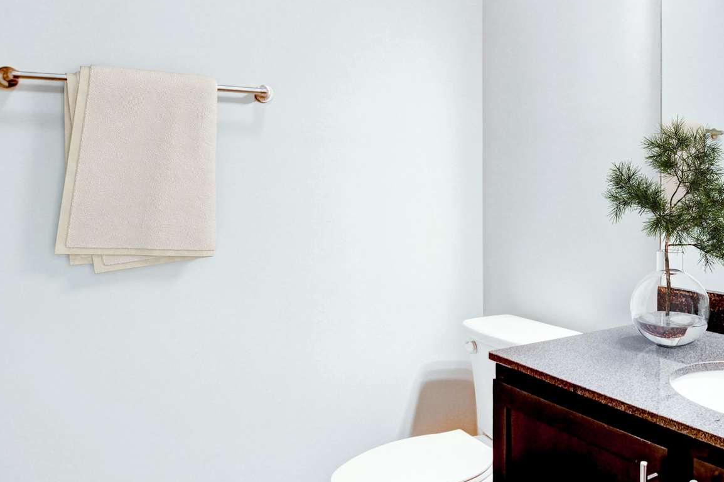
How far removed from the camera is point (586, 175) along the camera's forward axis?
171 cm

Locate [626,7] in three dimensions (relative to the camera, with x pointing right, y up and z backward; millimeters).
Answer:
(733, 646, -1524)

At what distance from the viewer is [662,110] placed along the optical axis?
1.42 m

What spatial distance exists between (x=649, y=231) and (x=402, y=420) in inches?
47.3

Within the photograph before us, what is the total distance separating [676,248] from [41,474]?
5.62ft

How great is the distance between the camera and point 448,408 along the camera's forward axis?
2236mm

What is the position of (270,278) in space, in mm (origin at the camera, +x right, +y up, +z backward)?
(-268, -110, -1912)

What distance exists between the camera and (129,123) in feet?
5.48

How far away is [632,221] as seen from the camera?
1560mm

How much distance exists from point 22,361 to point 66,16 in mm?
890

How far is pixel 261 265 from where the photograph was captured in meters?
1.90

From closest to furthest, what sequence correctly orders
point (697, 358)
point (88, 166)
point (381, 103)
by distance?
1. point (697, 358)
2. point (88, 166)
3. point (381, 103)

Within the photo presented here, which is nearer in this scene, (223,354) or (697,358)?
(697,358)

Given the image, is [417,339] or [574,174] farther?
[417,339]

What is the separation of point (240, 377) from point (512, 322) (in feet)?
2.79

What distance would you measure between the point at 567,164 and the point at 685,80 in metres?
0.48

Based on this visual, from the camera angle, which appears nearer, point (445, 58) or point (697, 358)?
point (697, 358)

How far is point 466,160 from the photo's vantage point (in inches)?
86.3

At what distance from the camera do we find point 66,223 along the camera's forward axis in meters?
1.65

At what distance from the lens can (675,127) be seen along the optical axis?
4.39 ft

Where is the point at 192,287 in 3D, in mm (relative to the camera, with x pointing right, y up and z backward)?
(-472, -127, -1823)

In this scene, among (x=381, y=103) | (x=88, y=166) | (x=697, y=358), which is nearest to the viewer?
(x=697, y=358)

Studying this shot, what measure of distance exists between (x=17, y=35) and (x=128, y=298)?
0.73 metres
